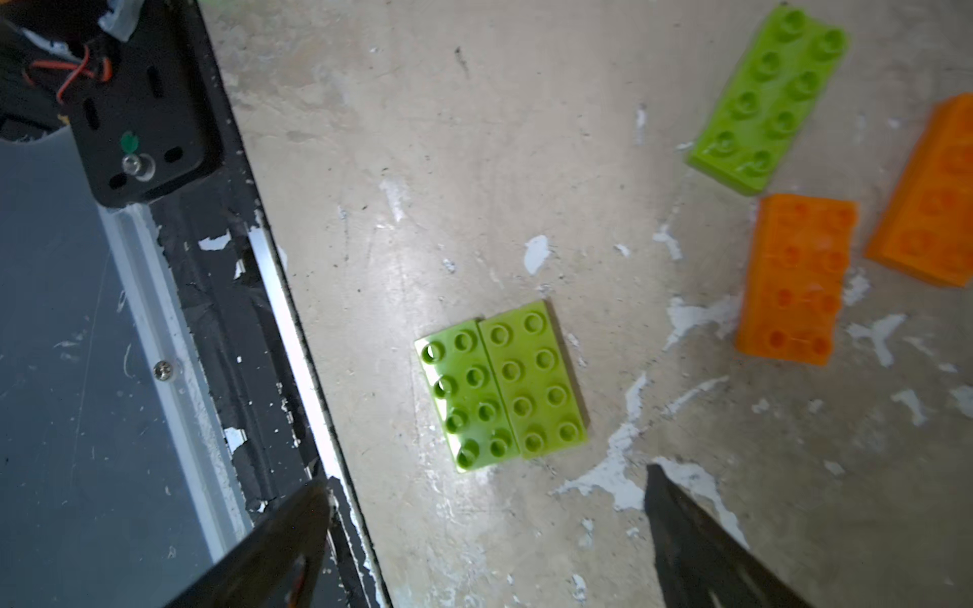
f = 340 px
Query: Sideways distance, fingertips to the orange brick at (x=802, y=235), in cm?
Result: 12.9 cm to the right.
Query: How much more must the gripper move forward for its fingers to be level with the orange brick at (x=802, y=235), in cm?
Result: 7.5 cm.
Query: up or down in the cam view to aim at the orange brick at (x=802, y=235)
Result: Up.
